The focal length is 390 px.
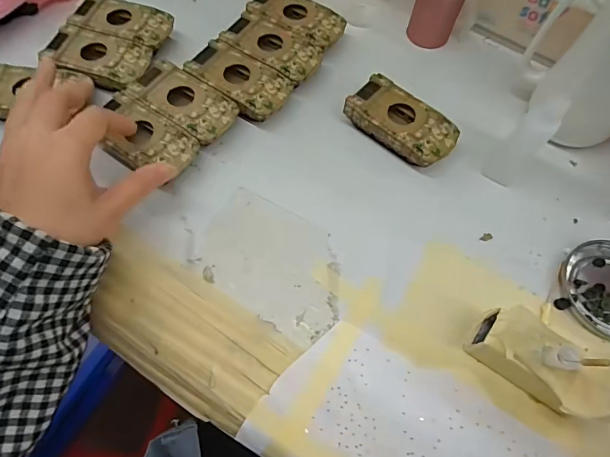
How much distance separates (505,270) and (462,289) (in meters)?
0.041

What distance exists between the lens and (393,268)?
30.4cm

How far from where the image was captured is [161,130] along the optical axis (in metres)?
0.326

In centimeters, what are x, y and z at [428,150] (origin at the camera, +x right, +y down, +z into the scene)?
(10.3, -6.5, 33.2)

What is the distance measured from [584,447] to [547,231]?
16.1 centimetres

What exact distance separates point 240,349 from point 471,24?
394mm

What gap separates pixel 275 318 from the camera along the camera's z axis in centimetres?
28.4

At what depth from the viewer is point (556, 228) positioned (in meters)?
0.329

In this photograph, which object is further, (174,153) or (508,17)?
(508,17)

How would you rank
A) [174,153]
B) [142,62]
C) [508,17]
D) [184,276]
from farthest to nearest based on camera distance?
1. [508,17]
2. [142,62]
3. [174,153]
4. [184,276]

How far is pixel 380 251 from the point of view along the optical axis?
310 mm

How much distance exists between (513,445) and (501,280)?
0.116 metres

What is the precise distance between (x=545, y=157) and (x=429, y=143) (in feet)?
0.379

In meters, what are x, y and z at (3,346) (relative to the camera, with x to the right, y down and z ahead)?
(-0.169, 0.066, 0.208)

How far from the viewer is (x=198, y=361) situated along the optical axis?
0.850 ft

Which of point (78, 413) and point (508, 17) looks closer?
point (508, 17)

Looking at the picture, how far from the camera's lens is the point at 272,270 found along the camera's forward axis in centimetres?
30.2

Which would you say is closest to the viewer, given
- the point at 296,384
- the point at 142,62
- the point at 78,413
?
the point at 296,384

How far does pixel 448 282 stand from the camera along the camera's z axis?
11.79 inches

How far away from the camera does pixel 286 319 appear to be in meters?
0.284

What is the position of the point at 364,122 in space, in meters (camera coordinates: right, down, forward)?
(0.052, -0.093, 0.347)

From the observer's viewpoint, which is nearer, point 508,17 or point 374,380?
point 374,380

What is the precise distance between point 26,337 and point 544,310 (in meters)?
0.352
